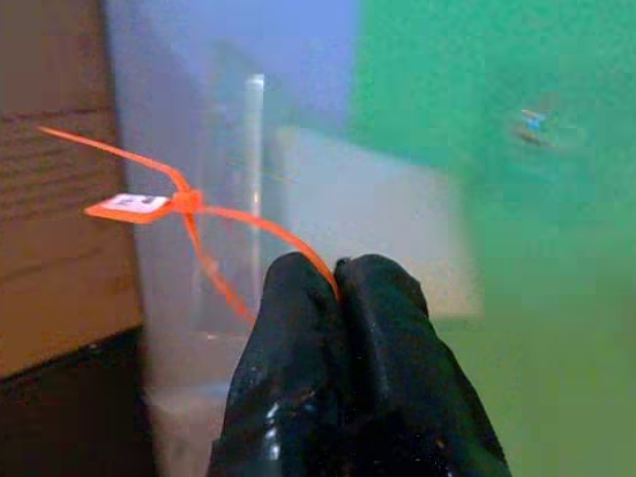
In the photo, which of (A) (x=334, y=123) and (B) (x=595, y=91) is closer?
(B) (x=595, y=91)

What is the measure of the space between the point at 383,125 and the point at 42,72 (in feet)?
1.147

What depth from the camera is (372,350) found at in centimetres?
6.7

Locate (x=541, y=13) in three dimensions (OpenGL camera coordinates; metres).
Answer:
(0.078, 0.078, -0.164)

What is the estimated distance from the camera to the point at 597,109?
0.526 ft

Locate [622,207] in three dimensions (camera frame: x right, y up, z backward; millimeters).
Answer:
(104, 11, -163)

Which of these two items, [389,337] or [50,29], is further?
[50,29]

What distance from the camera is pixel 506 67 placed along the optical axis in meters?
0.177

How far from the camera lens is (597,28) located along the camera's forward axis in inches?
6.07

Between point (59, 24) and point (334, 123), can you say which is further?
point (59, 24)

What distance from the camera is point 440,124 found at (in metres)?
0.204

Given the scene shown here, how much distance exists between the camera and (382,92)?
0.223 metres

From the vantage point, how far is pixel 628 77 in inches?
6.00

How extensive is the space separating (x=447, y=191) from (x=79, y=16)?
0.393 m

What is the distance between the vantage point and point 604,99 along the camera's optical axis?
6.23 inches

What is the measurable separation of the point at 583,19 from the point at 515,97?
0.032 metres

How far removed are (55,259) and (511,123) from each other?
0.451 meters

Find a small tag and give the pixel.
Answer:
(179, 210)
